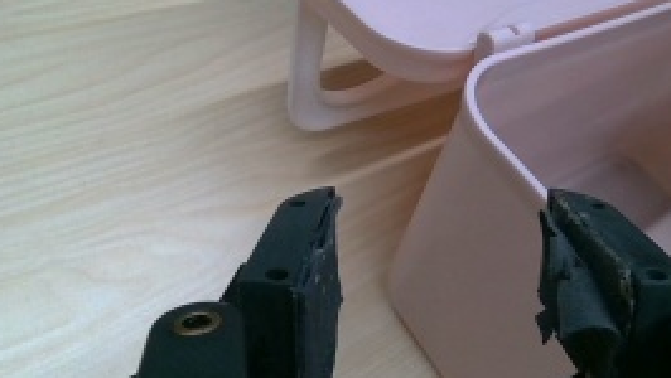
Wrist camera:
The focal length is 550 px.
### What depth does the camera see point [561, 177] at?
Its depth is about 31.4 cm.

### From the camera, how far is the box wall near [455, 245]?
The camera is 18.9 cm from the box wall near [455, 245].

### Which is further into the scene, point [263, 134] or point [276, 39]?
I think point [276, 39].

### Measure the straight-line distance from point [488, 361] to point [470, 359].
Just about 1.1 cm.

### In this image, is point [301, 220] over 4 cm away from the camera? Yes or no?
yes

